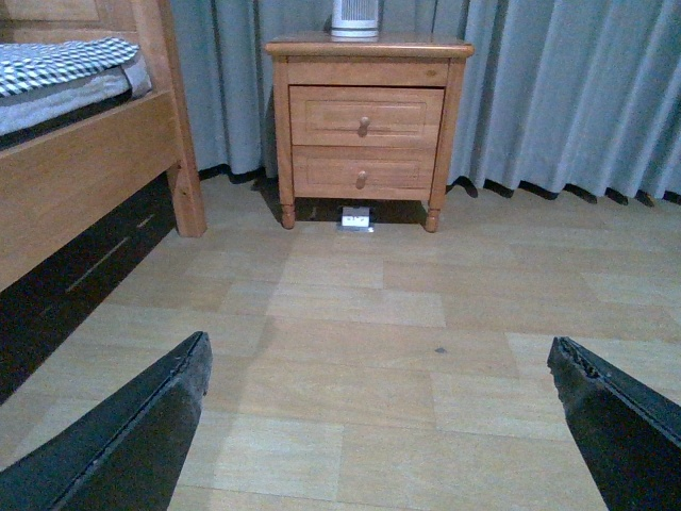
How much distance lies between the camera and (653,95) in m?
1.240

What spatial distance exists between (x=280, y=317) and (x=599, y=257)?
872 millimetres

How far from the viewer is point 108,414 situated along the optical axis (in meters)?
0.071

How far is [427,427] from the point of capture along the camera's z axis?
0.678 metres

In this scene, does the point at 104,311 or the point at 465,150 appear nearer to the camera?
the point at 104,311

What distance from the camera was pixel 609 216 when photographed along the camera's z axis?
1.344 m

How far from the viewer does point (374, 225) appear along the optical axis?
1.279 metres

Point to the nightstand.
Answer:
(367,48)

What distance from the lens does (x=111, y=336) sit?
2.817 feet

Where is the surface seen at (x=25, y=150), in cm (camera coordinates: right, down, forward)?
(-45.8, -16.1, 61.1)

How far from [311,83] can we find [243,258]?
0.469 meters

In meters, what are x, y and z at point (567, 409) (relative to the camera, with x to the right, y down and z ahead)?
(0.051, 0.033, 0.094)

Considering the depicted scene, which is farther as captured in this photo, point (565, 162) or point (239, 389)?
point (565, 162)

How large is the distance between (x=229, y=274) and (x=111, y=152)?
0.387 metres

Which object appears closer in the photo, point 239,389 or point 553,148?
point 239,389

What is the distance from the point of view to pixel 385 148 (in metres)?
1.107

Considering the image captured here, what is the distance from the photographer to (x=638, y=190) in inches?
59.01

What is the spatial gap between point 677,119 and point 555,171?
35.2 centimetres
